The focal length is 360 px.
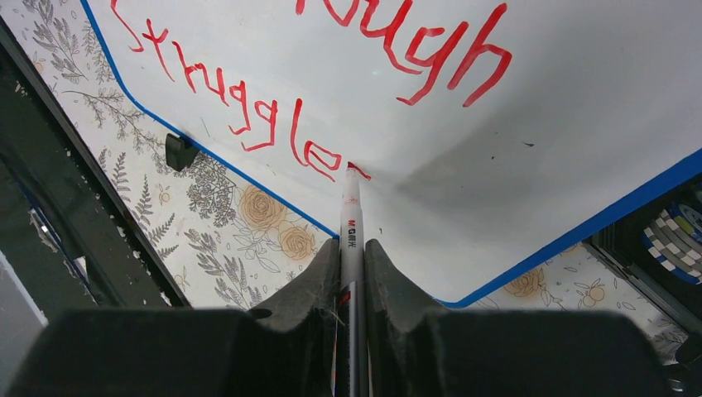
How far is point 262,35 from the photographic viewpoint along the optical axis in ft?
0.517

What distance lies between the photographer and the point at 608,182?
12.0 centimetres

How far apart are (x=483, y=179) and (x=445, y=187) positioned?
0.019m

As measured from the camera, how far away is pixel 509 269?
18.0 cm

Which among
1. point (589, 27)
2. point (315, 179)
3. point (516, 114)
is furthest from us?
point (315, 179)

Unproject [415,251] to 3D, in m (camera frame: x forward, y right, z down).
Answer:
(0.214, 0.037, 0.029)

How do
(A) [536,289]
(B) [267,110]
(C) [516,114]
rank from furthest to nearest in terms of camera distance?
1. (A) [536,289]
2. (B) [267,110]
3. (C) [516,114]

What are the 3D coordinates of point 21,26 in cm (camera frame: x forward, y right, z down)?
(32.6, -30.6, -16.2)

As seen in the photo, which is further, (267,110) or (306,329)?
(267,110)

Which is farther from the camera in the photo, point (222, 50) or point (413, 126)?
point (222, 50)

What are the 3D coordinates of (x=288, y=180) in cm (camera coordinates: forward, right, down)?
(23.8, -4.4, -1.5)

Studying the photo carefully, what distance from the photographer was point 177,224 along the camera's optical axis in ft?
1.011

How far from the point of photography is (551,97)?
110 mm

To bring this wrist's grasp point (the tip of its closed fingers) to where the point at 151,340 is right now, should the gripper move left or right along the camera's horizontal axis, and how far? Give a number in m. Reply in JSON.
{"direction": "left", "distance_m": 0.018}

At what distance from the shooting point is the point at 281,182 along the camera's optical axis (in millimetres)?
246

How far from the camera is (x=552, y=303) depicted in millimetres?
257

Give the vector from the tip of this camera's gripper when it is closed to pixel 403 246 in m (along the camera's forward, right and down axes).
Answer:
(0.069, 0.031, 0.009)

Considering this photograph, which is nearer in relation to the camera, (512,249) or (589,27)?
(589,27)

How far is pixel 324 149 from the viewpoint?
0.193 metres

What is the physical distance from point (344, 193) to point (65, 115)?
31.2 centimetres

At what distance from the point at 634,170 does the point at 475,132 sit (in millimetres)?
51

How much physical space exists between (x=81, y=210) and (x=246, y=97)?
23.8cm

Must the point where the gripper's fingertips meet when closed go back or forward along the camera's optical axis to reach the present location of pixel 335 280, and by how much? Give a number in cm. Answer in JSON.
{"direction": "back", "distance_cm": 3.8}

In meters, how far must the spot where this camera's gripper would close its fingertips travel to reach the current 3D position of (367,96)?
0.063

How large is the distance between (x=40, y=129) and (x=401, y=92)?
0.362 meters

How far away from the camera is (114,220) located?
31.9cm

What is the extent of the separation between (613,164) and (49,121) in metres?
0.426
